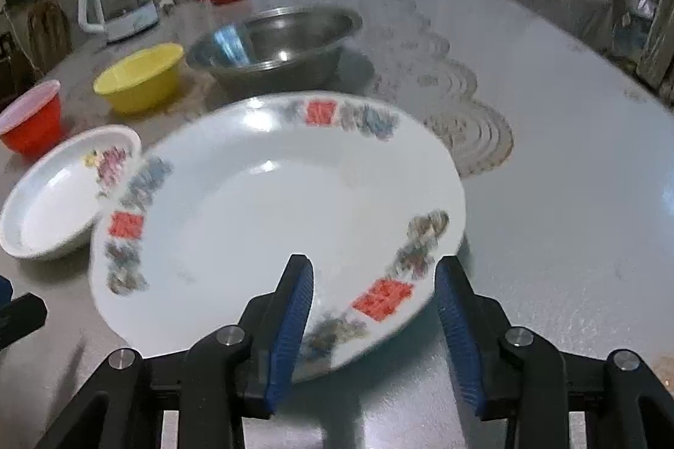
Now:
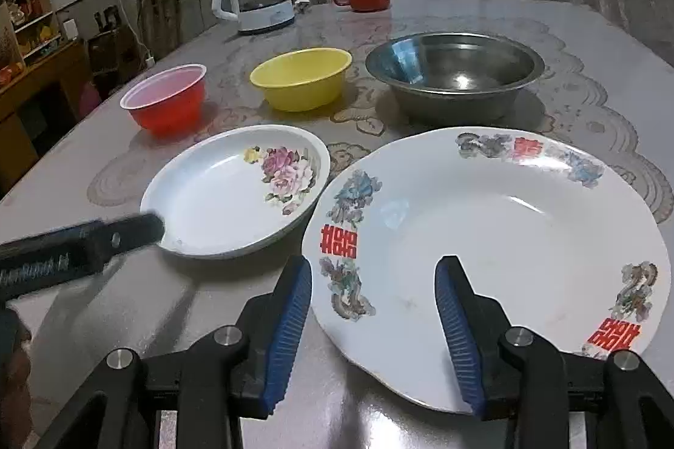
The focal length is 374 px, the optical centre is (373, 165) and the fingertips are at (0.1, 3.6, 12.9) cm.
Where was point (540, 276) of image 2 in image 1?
[330, 239]
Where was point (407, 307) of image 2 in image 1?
[188, 282]
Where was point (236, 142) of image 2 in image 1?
[76, 150]
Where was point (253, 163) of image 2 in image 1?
[91, 167]
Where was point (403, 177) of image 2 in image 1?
[194, 156]
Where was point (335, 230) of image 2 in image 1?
[123, 215]
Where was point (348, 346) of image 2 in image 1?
[117, 322]
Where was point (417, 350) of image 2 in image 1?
[197, 321]
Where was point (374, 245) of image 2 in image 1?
[162, 225]
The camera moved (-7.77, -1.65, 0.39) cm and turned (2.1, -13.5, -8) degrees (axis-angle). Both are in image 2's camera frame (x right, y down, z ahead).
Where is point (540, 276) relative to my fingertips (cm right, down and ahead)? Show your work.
In image 1: (330, 239)
Lens distortion: too large to triangulate
Estimated depth: about 18.8 cm
Right of the camera: about 9.4 cm
Down from the camera: about 6.2 cm
Offset = (right, down, depth) - fingertips = (9.4, 6.2, 18.8) - (0.1, 3.6, 12.9) = (9.3, 2.6, 5.9) cm
Between the fingers? no
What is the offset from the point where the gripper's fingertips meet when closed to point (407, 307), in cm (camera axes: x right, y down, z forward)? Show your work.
In image 1: (188, 282)
Lens distortion: too large to triangulate
Estimated depth: about 17.4 cm
Right of the camera: about 1.7 cm
Down from the camera: about 7.0 cm
Offset = (right, down, depth) - fingertips = (1.7, 7.0, 17.4) - (0.1, 3.6, 12.9) = (1.6, 3.4, 4.5) cm
Between the fingers? no
